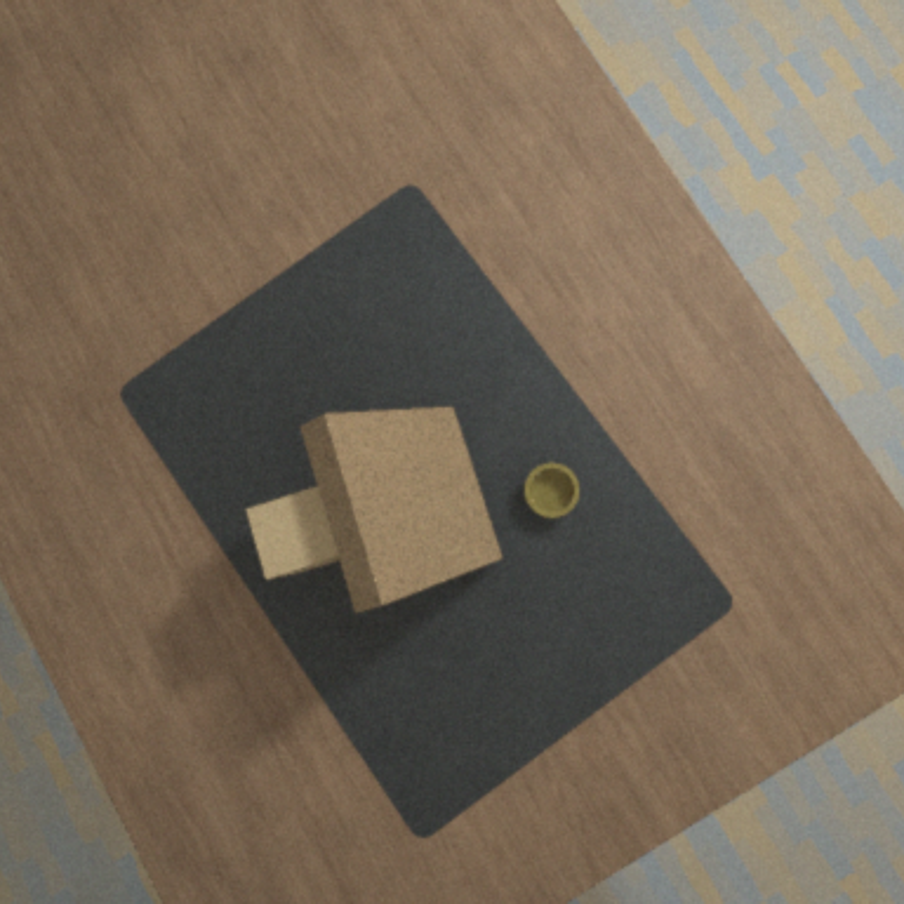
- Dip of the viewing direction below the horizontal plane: 83°
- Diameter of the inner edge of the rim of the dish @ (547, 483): 4.4 cm
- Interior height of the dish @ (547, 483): 1.7 cm
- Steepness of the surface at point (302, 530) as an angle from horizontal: 0°
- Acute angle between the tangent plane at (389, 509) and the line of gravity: 35°
